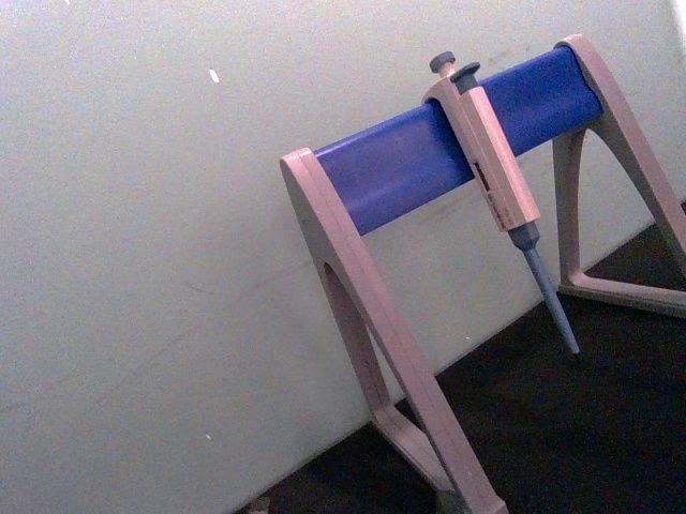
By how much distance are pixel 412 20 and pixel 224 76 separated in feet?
0.583

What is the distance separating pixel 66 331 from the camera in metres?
0.347

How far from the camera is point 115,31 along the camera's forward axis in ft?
1.019

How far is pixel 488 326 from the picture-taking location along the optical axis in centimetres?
46.5

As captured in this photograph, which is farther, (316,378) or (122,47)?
(316,378)

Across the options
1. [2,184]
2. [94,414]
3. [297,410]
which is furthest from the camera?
[297,410]

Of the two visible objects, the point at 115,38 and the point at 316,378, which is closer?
the point at 115,38

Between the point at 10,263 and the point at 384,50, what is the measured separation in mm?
356

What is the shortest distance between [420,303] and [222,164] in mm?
236

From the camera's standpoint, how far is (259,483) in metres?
0.424

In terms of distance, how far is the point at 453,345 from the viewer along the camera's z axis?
455mm

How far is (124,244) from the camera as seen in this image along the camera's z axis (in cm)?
34.6

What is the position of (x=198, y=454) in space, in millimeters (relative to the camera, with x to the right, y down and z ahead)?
(-141, 197, 404)

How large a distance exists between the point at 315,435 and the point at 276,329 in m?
0.124

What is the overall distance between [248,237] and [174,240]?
0.203 ft

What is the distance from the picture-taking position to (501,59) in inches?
16.21

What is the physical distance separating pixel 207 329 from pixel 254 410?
97 mm

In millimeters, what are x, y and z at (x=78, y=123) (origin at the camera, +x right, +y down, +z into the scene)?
(-201, -96, 316)

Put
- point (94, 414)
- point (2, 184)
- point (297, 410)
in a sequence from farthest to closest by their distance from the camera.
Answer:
1. point (297, 410)
2. point (94, 414)
3. point (2, 184)

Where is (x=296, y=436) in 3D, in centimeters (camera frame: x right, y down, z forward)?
(-4.9, 18.9, 42.7)

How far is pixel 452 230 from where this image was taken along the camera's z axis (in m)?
0.434

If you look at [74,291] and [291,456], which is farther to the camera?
[291,456]

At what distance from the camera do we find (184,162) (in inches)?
13.65
